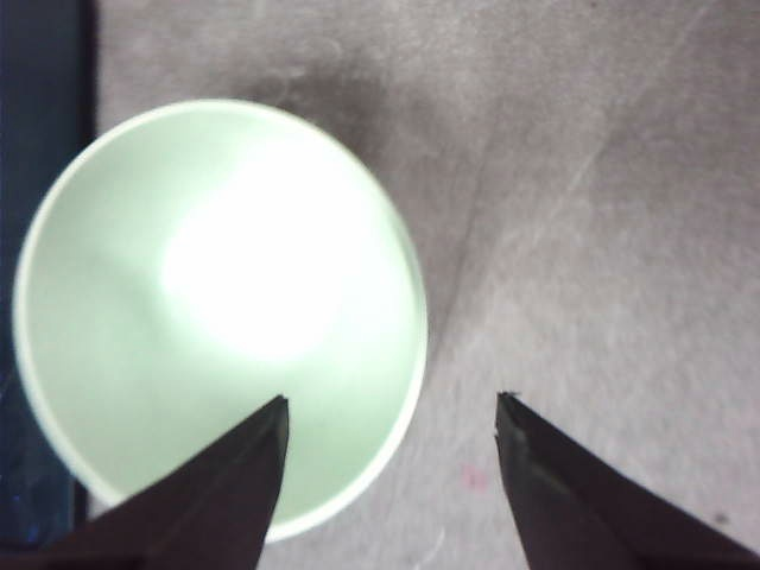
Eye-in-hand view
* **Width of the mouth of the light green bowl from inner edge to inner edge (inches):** 5.1 inches
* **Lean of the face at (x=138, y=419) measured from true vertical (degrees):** 18°
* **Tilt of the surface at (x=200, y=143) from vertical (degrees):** 20°
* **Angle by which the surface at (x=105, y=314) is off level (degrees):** 76°
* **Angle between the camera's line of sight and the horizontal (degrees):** 79°
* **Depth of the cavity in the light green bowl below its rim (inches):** 2.1 inches
